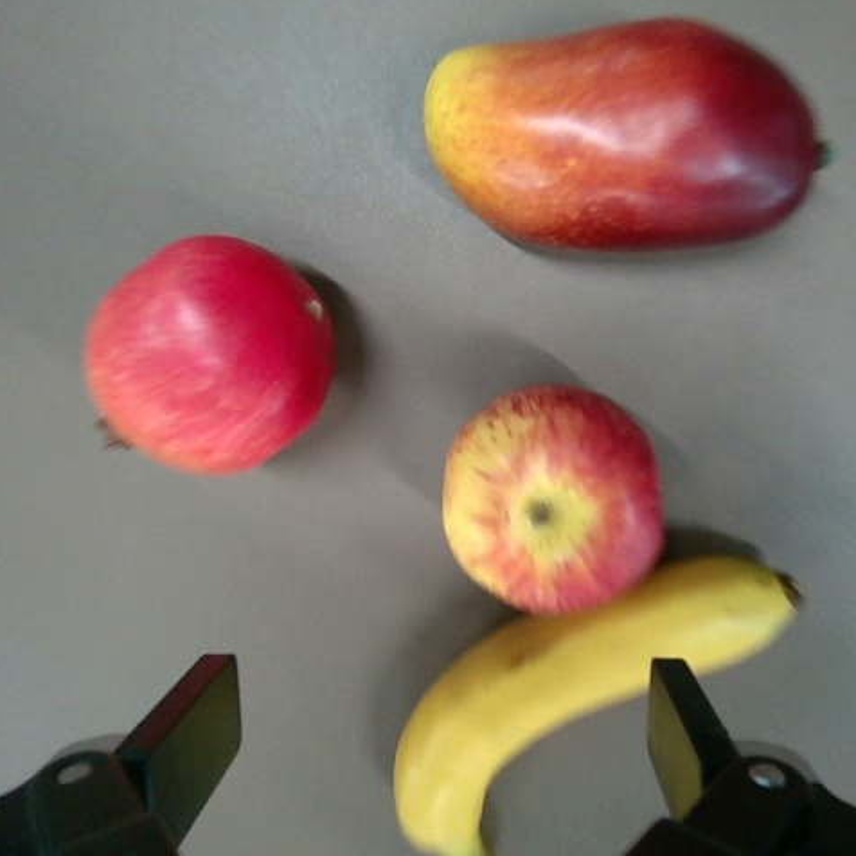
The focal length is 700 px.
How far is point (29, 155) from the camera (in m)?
0.267
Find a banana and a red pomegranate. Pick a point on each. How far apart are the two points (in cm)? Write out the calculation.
Banana: pixel (581, 677), depth ~ 24.8 cm
Red pomegranate: pixel (209, 353), depth ~ 20.3 cm
Difference across the image ~ 15.9 cm
Depth difference = 24.8 - 20.3 = 4.5 cm
Straight-line distance = sqrt(difference across the image**2 + depth difference**2) = sqrt(15.9**2 + 4.5**2) = 16.5 cm
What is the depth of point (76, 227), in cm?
27.1
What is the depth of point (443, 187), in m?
0.256
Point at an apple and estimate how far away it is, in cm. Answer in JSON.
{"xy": [552, 499], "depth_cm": 21.2}
